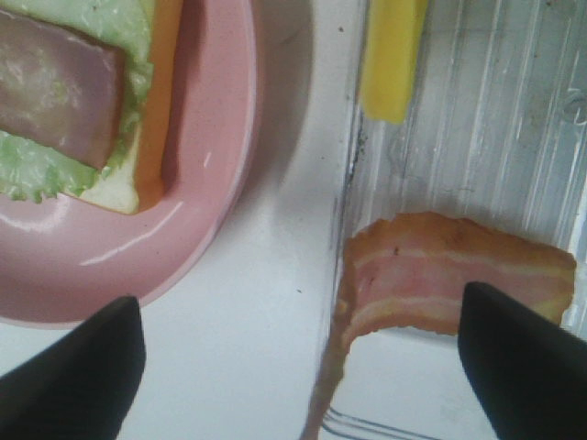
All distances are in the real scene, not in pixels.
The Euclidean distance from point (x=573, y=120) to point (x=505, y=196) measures 31 millimetres.
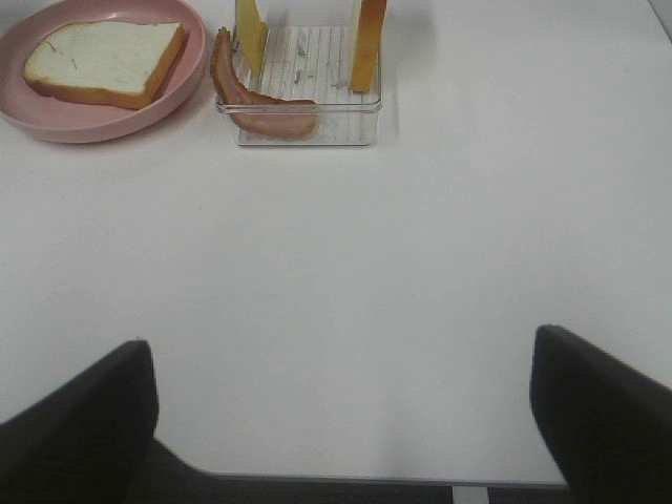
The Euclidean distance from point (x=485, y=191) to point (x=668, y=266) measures 130 millimetres.
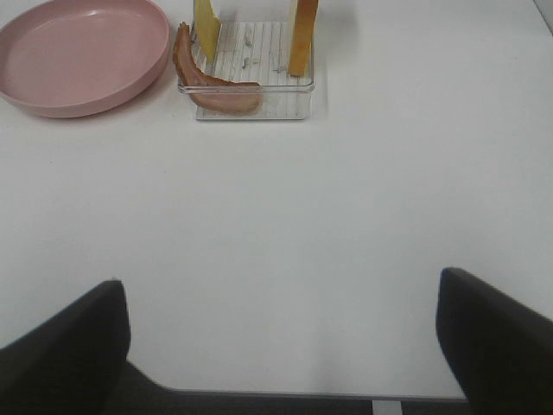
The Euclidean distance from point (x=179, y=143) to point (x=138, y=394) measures 224 millimetres.
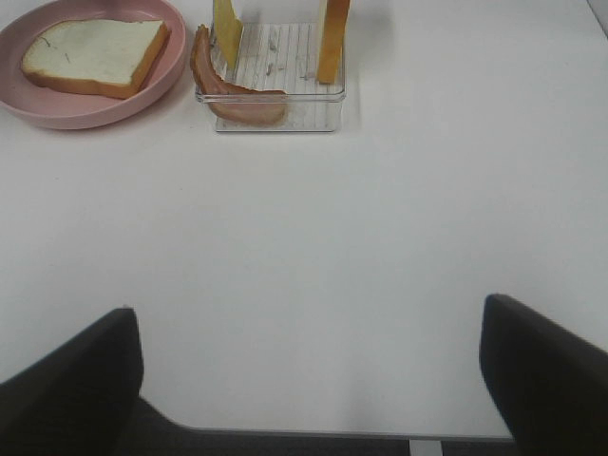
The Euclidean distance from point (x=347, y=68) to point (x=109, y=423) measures 433 millimetres.
